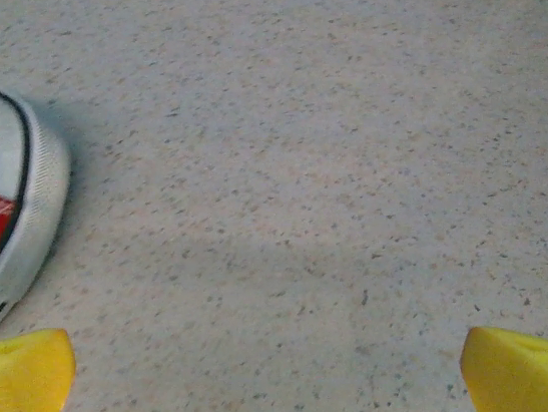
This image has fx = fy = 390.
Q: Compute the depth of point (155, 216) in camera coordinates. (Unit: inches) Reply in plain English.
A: The distance from the camera to point (155, 216) is 8.1 inches.
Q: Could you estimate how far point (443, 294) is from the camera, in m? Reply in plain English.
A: Looking through the camera, point (443, 294) is about 0.204 metres away.
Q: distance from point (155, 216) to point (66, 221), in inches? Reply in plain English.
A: Taking depth into account, point (155, 216) and point (66, 221) are 1.8 inches apart.
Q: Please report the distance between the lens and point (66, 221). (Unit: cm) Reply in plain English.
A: In this image, the depth of point (66, 221) is roughly 19.8 centimetres.
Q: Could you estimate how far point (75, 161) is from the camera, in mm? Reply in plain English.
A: The distance from the camera to point (75, 161) is 214 millimetres.
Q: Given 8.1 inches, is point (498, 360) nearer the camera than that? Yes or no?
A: yes
